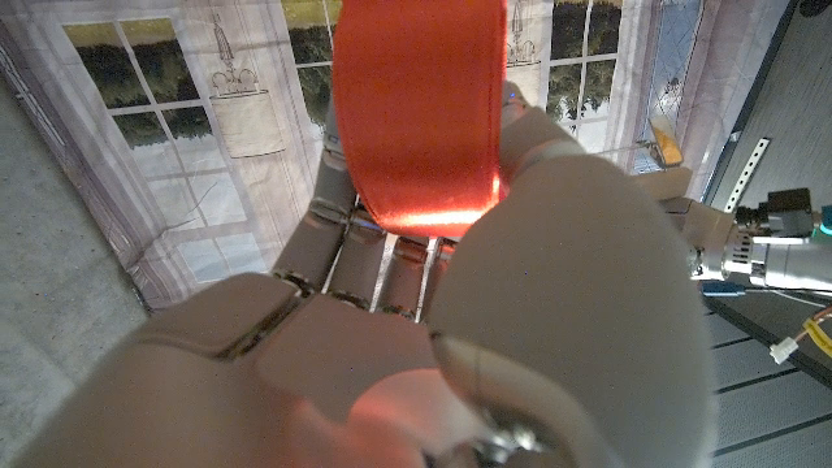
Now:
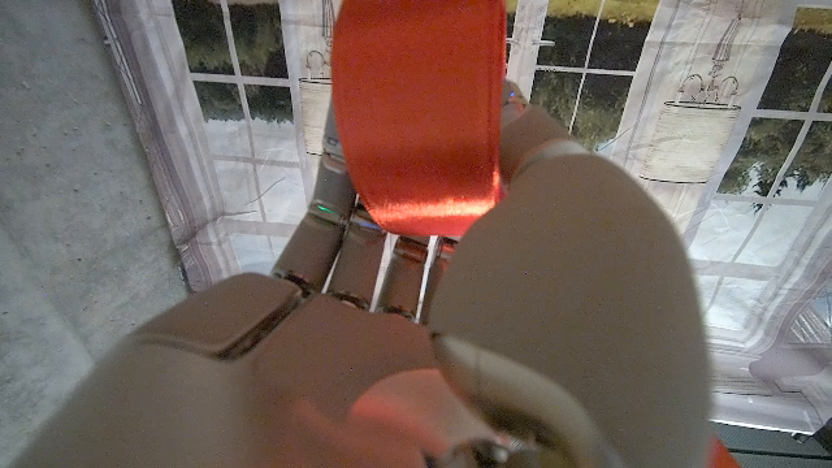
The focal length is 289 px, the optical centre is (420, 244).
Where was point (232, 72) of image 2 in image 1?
[147, 102]
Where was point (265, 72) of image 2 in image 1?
[178, 96]
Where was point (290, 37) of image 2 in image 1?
[193, 64]
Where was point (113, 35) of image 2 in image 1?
[25, 89]
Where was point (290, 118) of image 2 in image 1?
[209, 131]
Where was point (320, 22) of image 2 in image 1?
[217, 49]
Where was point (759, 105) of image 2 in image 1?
[551, 58]
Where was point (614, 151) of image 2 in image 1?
hidden
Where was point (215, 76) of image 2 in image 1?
[132, 108]
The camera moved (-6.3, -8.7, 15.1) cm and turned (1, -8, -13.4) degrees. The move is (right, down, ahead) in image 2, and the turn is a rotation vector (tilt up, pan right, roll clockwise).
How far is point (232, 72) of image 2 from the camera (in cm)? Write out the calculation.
Same point in image 1: (147, 102)
Lens distortion: small, but non-square pixels can throw off triangulation
Estimated depth ≈ 46.9 cm
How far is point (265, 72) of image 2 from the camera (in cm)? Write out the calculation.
Same point in image 1: (178, 96)
Lens distortion: small, but non-square pixels can throw off triangulation
Estimated depth ≈ 46.6 cm
